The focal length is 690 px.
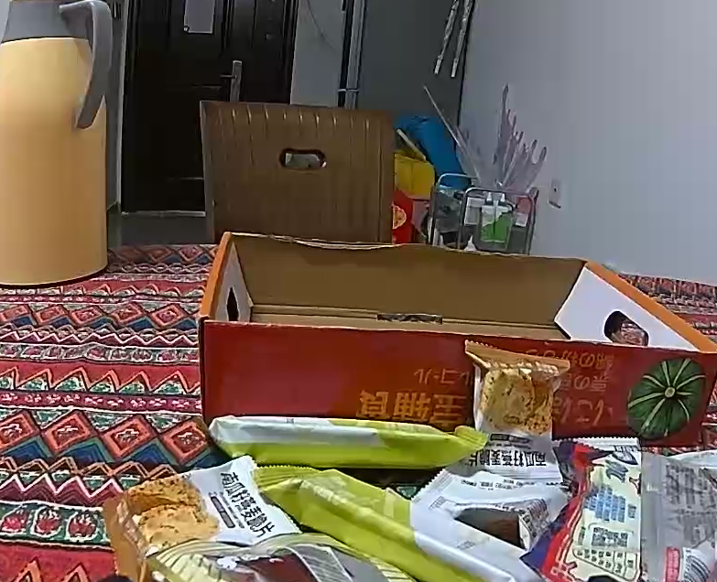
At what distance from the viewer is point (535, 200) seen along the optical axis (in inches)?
88.60

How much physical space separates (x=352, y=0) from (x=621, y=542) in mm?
3201

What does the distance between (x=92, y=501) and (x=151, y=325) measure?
0.825 ft

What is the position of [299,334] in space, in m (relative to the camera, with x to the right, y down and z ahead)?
(-0.031, 0.023, 0.360)

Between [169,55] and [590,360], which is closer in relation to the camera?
[590,360]

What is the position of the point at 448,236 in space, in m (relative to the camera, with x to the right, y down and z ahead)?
(0.309, -0.193, 2.373)

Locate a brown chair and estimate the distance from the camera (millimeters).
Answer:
(298, 169), 1313 millimeters

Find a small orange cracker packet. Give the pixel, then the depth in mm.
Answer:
(516,389), 358 mm

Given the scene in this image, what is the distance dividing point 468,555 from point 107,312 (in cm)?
42.0

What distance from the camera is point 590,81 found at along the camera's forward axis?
188.1cm

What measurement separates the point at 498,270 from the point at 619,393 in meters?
0.223

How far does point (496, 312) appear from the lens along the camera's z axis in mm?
612

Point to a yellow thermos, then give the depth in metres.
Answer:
[42, 142], 0.593 metres

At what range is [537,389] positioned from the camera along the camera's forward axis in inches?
14.12

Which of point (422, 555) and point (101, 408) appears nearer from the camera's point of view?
point (422, 555)

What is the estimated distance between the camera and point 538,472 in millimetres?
358

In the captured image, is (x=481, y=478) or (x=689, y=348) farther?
(x=689, y=348)

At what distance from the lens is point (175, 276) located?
0.676m

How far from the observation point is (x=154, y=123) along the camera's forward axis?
4.673 metres

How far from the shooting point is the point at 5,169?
0.594 meters
